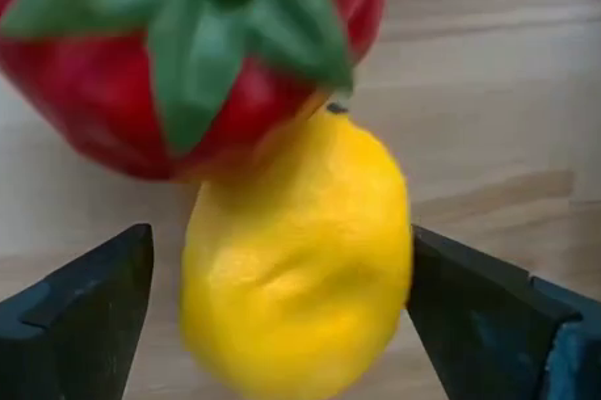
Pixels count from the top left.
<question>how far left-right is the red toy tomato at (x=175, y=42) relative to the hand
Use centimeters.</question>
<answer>left by 1.8</answer>
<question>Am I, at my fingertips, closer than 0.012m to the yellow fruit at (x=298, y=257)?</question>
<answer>no</answer>
